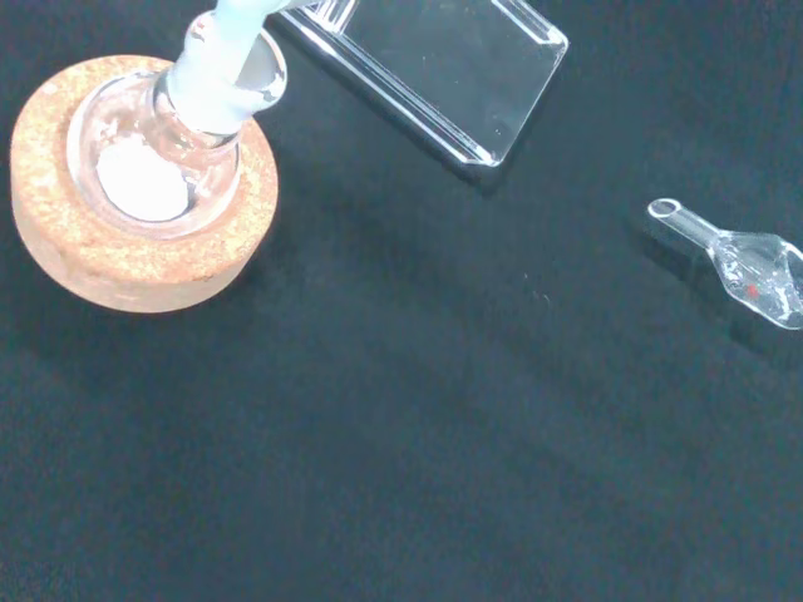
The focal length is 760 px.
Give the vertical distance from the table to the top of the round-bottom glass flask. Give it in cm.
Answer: 9 cm.
